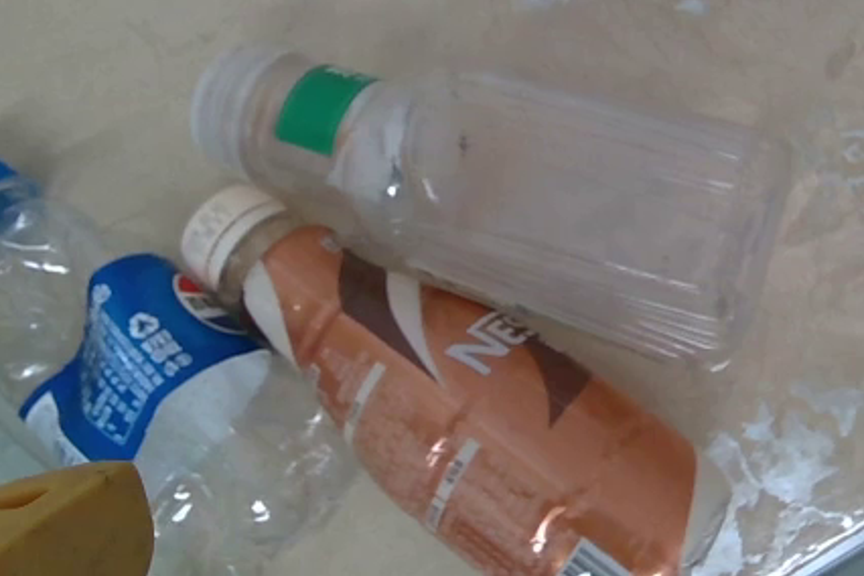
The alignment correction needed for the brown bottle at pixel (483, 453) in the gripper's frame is 1.5 centimeters to the left and 6.2 centimeters down.
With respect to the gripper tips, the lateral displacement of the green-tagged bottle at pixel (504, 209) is 1.0 centimeters to the left.
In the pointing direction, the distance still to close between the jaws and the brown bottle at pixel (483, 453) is 7.4 centimeters.
